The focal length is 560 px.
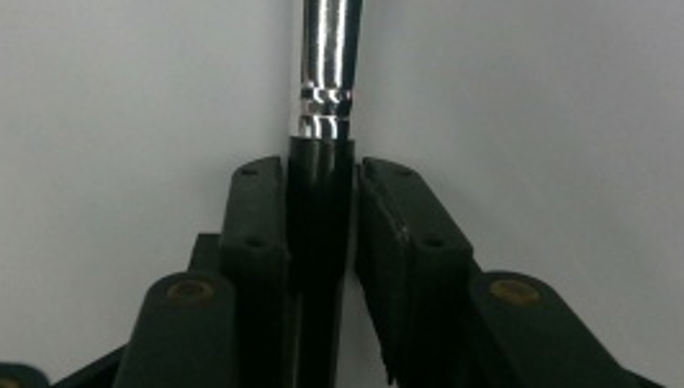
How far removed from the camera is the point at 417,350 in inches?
2.92

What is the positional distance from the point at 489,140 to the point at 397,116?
0.02 meters

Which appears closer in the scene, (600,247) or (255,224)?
(255,224)

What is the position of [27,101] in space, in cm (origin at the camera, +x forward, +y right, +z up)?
(9.8, -5.9, 1.7)

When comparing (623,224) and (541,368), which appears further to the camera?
(623,224)

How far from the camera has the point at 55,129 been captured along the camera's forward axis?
10.0cm

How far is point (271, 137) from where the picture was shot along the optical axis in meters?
0.10

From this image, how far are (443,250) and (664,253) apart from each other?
71 millimetres

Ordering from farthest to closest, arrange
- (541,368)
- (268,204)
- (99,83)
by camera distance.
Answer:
(99,83)
(268,204)
(541,368)

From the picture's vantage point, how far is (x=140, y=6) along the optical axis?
98mm

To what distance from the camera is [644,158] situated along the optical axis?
0.12m

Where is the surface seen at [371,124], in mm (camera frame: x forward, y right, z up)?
(107, 5, 13)

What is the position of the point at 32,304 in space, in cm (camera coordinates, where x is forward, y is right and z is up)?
(10.5, -6.1, -2.2)

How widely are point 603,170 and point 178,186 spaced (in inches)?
3.22

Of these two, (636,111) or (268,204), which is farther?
(636,111)

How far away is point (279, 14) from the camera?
101mm

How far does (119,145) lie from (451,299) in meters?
0.07

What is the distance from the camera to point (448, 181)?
0.364ft

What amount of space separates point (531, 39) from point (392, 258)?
0.06 m

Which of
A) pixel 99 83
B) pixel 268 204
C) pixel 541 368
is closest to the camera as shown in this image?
pixel 541 368

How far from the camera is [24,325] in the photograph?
10.5 cm

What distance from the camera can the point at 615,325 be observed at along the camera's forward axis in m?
0.12
